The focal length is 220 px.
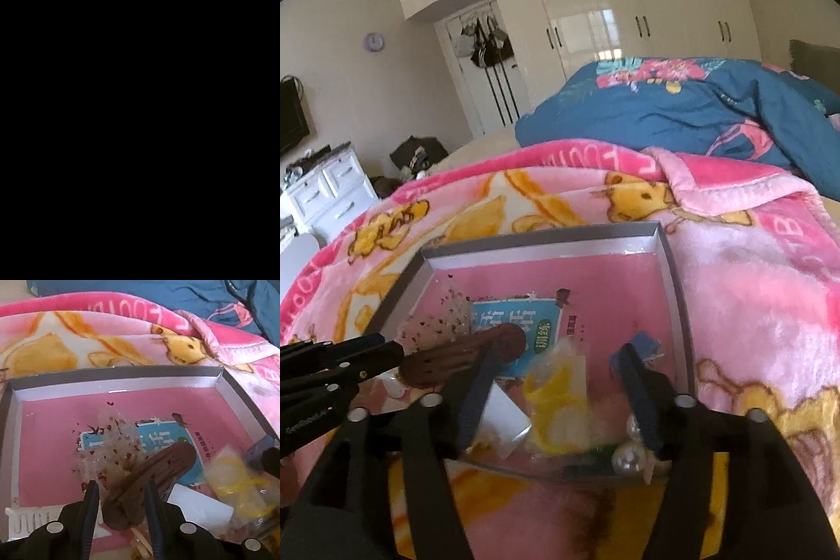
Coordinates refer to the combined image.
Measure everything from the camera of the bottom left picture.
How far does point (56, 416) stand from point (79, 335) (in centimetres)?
20.6

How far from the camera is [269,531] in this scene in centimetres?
14.9

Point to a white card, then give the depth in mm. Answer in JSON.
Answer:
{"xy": [201, 507], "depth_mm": 171}

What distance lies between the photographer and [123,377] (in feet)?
0.887

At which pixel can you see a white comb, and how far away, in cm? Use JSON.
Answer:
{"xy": [30, 521], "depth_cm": 11.8}

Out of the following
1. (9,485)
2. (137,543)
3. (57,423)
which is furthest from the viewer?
(57,423)

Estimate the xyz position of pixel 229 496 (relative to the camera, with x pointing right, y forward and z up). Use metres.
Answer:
(0.085, 0.180, -0.069)

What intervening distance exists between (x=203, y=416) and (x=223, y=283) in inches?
16.42

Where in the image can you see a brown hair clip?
(149, 475)

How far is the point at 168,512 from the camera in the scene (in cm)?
8.6

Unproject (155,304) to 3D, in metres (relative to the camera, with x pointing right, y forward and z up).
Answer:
(0.037, 0.404, 0.240)

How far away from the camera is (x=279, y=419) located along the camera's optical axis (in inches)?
11.73

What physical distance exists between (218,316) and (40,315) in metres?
0.451

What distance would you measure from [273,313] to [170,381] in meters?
0.457

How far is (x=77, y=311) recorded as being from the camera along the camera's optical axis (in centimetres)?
38.2

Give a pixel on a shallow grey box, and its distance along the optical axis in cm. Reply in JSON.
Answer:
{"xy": [114, 376], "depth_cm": 26.5}

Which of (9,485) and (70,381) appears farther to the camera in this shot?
(70,381)

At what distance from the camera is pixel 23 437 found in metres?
0.209

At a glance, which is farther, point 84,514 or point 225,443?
point 225,443

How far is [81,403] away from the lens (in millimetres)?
256

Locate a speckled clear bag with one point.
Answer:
(110, 444)

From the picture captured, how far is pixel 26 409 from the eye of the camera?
23.5 centimetres
